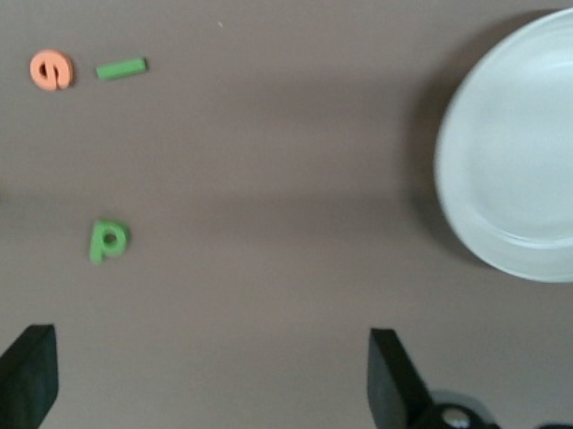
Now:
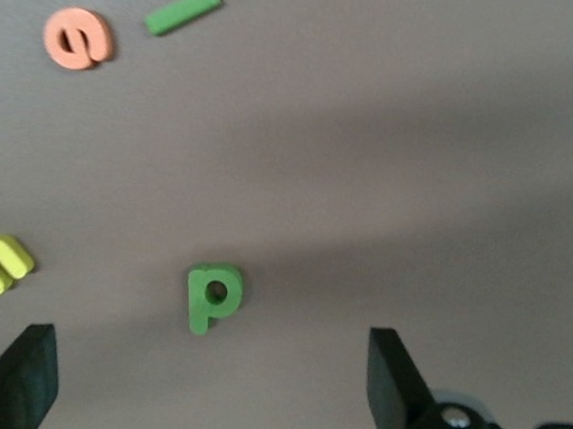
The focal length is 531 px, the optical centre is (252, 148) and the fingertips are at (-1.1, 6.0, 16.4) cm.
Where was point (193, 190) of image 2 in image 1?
[107, 175]
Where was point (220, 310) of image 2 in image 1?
[111, 252]
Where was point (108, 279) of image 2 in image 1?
[42, 219]
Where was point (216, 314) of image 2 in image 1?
[108, 254]
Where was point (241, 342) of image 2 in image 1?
[121, 272]
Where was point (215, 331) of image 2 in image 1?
[106, 264]
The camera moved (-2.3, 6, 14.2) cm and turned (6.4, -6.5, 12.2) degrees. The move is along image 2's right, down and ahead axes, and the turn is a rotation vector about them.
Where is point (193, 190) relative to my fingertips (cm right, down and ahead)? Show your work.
Same point in image 1: (107, 175)
Lens distortion: small
With the camera's turn undone = (107, 175) rotated by (-6.4, 6.5, -12.2) degrees = (183, 257)
Shift in y = 257 − 190 = 67 px
Pixels from centre = 257 − 148 = 109 px
Depth = (focal length × move down − pixels from centre × move ahead) / shift = (531 × 6 − 109 × 14.2) / 67 = (3186 − 1547.8) / 67 = 1638.2 / 67 = 24.5 cm
Right of the camera = (x − centre x) × depth / focal length = (193 − 252) × 24.5 / 531 = -2.7 cm
Down from the camera = (y − centre y) × depth / focal length = (190 − 148) × 24.5 / 531 = 1.9 cm
Offset = (right, down, depth) − fingertips = (-2.7, 1.9, 24.5) − (-1.1, 6.0, 16.4) = (-1.6, -4.1, 8.1) cm
Between the fingers? no
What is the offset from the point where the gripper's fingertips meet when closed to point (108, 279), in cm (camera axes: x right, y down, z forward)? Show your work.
Same point in image 1: (42, 219)
Lens distortion: small
With the camera's turn undone = (42, 219) rotated by (-6.4, 6.5, -12.2) degrees = (130, 313)
Shift in y = 313 − 279 = 34 px
Pixels from centre = 313 − 148 = 165 px
Depth = (focal length × move down − pixels from centre × move ahead) / shift = (531 × 6 − 165 × 14.2) / 34 = (3186 − 2343) / 34 = 843 / 34 = 24.8 cm
Right of the camera = (x − centre x) × depth / focal length = (108 − 252) × 24.8 / 531 = -6.7 cm
Down from the camera = (y − centre y) × depth / focal length = (279 − 148) × 24.8 / 531 = 6.1 cm
Offset = (right, down, depth) − fingertips = (-6.7, 6.1, 24.8) − (-1.1, 6.0, 16.4) = (-5.6, 0.1, 8.4) cm
Between the fingers? no
